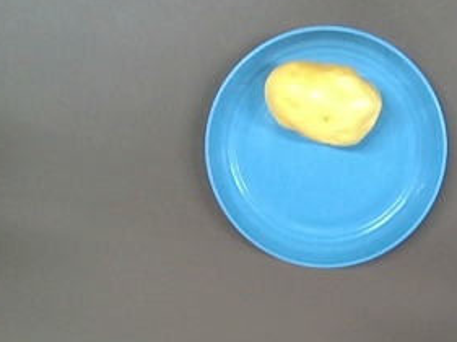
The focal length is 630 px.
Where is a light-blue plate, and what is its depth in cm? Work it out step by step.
Location: (322, 206)
Edges: (205, 147), (446, 147)
Span in pixels = 446 - 205 = 241 px
True span ≈ 19.9 cm
Distance from the camera = focal length × true span / span in pixels = 630 × 19.9 / 241 = 52.0 cm
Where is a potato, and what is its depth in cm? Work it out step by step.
Location: (326, 103)
Edges: (269, 75), (375, 124)
Span in pixels = √((375 - 269)² + (124 - 75)²) = 117 px
True span ≈ 9.0 cm
Distance from the camera = focal length × true span / span in pixels = 630 × 9.0 / 117 = 48.5 cm
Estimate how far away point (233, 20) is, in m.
0.522
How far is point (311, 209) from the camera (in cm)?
53.7
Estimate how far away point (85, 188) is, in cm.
55.1
